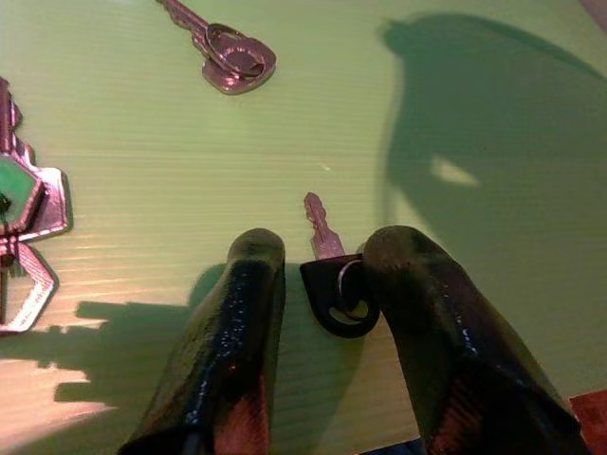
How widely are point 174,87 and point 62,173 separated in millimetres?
52

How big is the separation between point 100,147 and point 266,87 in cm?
6.8

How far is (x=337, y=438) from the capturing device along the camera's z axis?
0.319ft

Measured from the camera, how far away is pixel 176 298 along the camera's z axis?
0.11 metres

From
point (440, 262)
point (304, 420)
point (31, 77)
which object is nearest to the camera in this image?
point (440, 262)

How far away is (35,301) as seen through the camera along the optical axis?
0.319 ft

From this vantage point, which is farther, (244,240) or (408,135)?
(408,135)

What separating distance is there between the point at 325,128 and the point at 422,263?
0.312ft

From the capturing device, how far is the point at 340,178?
0.482 feet

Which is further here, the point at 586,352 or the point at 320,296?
the point at 586,352

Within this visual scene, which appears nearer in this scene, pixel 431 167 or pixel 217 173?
pixel 217 173

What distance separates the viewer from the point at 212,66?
0.15m

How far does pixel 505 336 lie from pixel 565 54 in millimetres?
278

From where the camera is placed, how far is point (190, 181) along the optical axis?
5.09 inches

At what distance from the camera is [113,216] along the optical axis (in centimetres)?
11.7

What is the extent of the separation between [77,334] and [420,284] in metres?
0.09

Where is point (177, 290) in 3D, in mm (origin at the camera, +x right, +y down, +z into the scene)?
(-36, 20, 111)

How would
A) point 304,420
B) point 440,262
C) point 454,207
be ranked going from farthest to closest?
point 454,207, point 304,420, point 440,262

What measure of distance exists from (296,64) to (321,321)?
116 mm

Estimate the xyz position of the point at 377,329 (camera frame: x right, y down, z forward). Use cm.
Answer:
(2.2, 3.2, 11.6)

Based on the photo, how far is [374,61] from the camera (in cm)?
19.1

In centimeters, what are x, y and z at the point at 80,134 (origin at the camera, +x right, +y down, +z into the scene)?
(-7.4, -2.9, 12.7)

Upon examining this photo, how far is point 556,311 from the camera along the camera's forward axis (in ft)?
0.49
